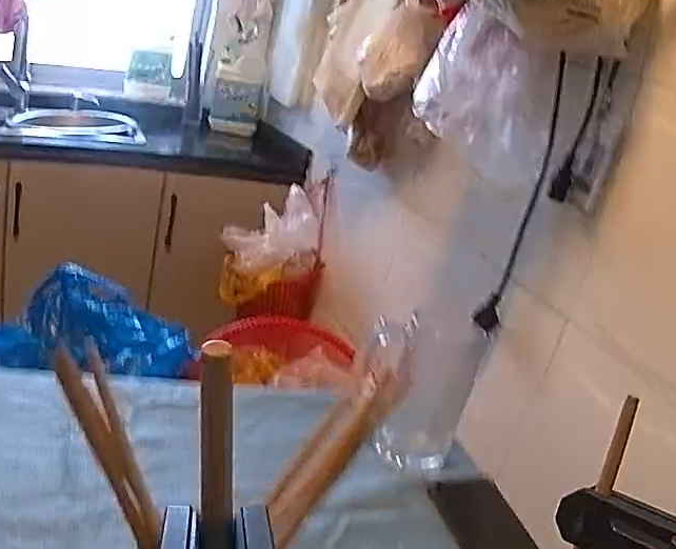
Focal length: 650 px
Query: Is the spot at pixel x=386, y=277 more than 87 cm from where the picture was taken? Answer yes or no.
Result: Yes
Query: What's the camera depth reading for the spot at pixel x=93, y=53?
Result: ~186 cm
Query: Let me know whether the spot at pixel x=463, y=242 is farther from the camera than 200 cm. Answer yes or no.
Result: No
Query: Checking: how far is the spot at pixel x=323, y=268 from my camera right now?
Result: ~144 cm
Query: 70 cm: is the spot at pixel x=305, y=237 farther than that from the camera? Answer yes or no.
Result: Yes
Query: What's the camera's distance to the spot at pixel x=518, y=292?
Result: ~84 cm
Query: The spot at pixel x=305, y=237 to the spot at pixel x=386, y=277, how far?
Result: ~26 cm
